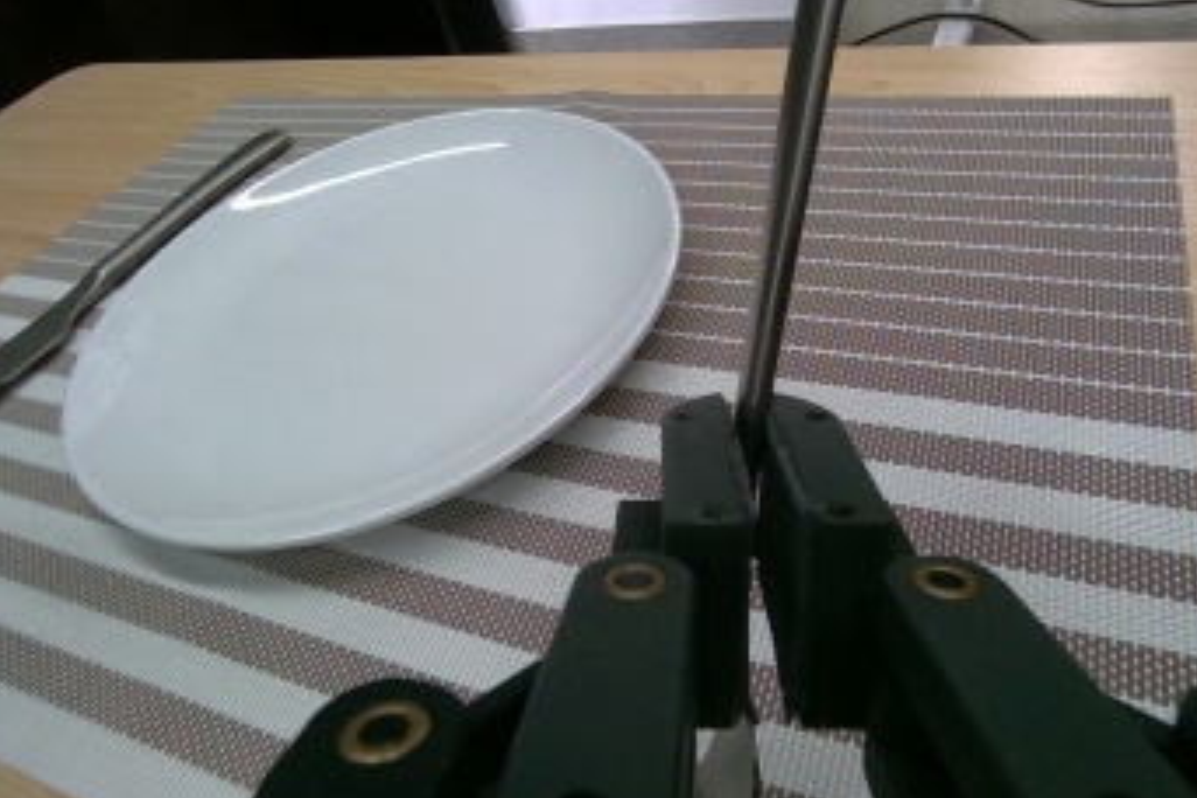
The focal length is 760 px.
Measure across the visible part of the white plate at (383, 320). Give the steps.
True span ≈ 18.8 cm
Edge pixels: (77, 477), (665, 183)
Span in the image = √((665 - 77)² + (477 - 183)²) = 657 px
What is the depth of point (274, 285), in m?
0.271
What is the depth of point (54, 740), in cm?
17.5
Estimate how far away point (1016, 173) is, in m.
0.242
